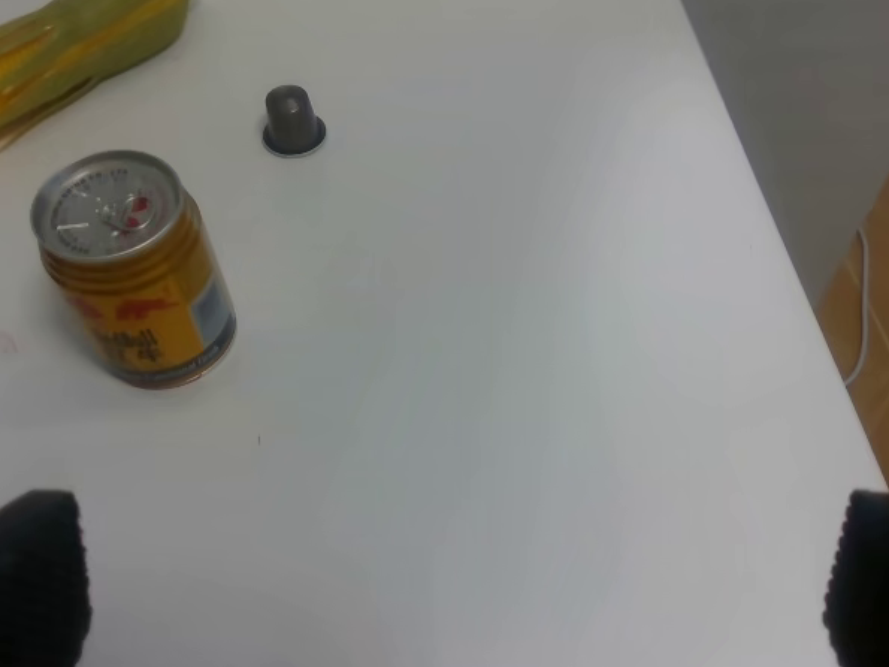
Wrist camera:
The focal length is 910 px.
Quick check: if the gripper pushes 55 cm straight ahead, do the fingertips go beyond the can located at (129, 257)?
yes
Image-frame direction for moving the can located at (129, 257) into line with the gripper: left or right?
right
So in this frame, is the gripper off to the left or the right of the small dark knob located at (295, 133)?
right
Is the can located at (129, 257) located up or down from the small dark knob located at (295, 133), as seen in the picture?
down
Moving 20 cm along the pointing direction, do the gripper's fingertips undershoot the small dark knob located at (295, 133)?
yes
